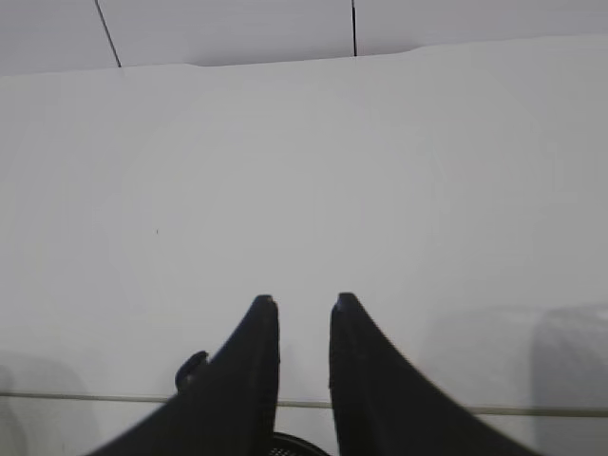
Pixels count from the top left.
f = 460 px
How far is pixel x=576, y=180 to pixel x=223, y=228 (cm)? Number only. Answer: 32
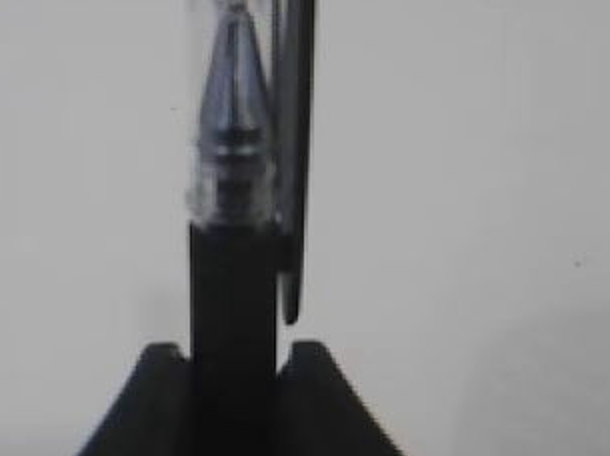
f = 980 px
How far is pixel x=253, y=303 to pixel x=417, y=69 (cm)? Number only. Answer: 35
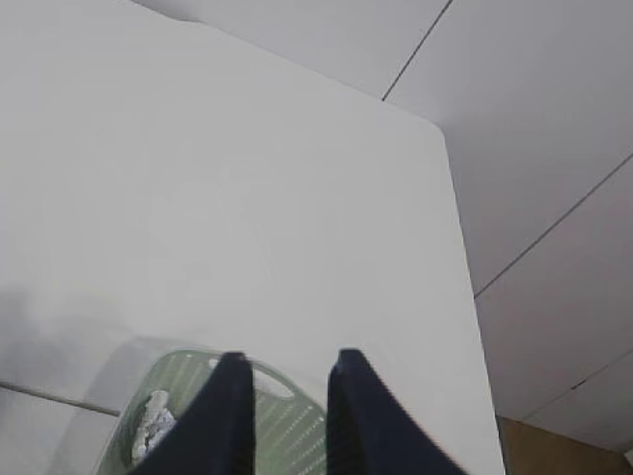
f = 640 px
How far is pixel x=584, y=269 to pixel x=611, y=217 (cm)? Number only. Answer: 14
